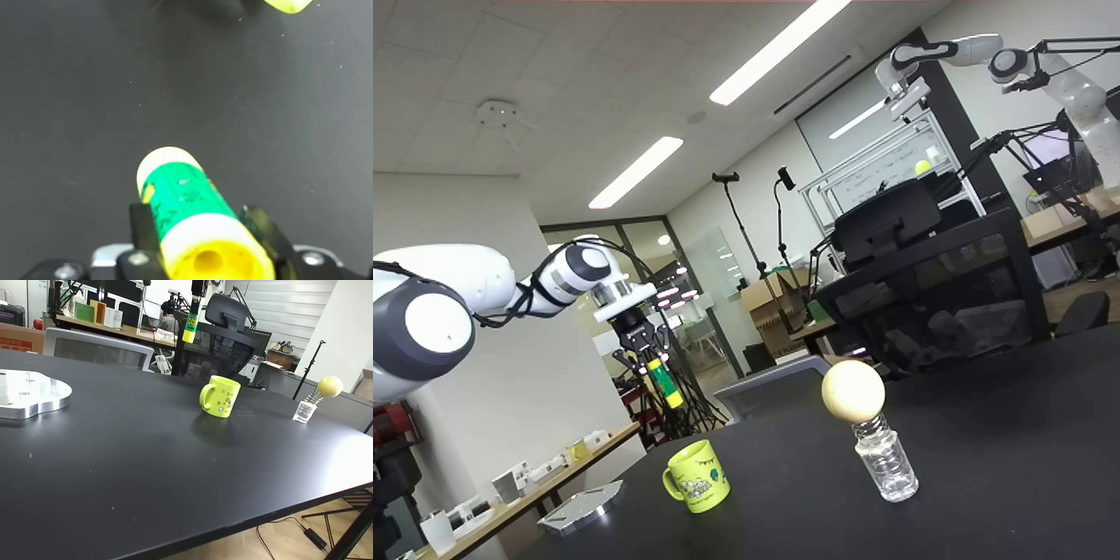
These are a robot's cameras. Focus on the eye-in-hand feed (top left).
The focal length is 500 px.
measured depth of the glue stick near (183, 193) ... 163 millimetres
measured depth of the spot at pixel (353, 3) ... 396 millimetres
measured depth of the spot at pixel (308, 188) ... 424 millimetres
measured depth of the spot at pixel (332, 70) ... 405 millimetres
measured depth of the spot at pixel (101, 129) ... 402 millimetres
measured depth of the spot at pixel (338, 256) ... 439 millimetres
